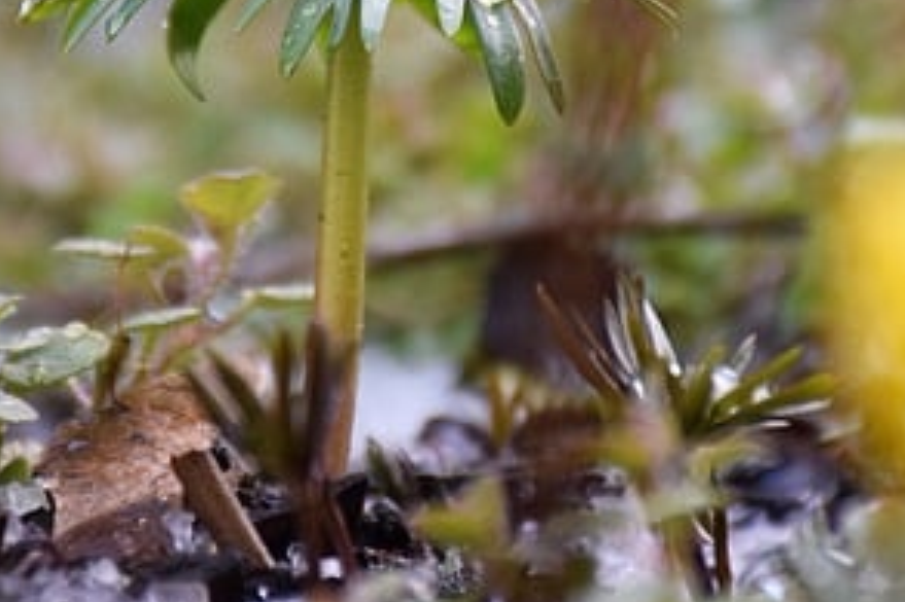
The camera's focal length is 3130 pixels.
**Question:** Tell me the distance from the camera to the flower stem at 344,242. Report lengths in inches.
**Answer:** 12.2 in

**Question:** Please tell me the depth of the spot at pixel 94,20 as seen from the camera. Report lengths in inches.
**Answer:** 12.0 in

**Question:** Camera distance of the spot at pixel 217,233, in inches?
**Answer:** 13.4 in

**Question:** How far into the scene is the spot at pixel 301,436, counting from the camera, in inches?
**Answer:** 11.4 in

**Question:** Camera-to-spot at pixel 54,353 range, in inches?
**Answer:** 12.2 in

